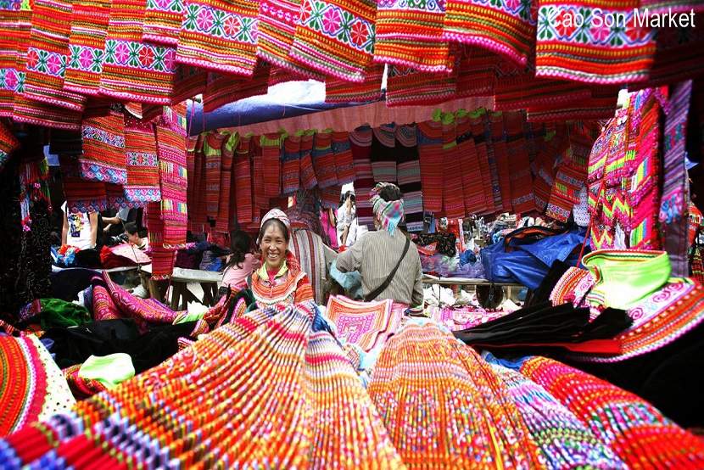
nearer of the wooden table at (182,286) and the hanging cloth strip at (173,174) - The hanging cloth strip
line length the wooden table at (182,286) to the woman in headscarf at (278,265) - 2.10 m
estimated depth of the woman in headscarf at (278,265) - 3.26 m
